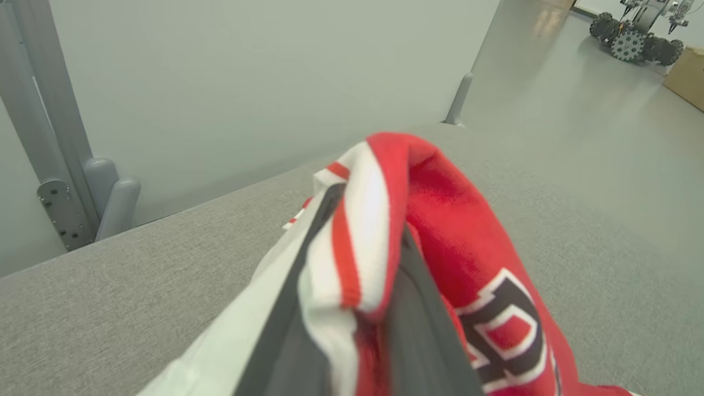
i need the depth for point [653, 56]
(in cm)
225.9 cm
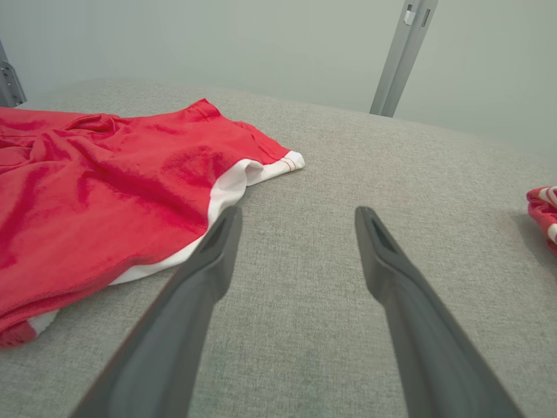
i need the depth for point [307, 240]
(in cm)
20.1 cm
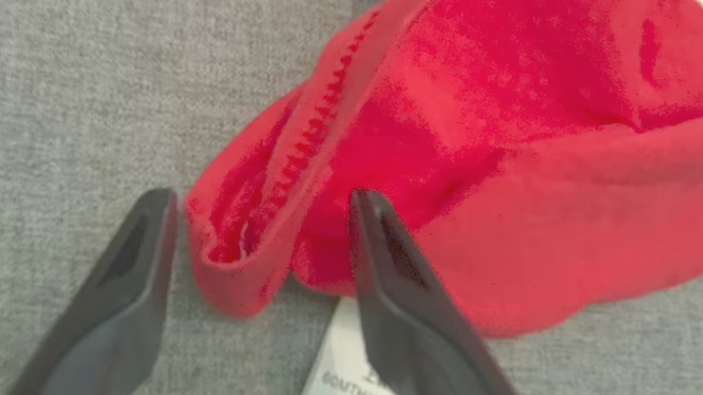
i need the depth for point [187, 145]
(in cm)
11.2 cm
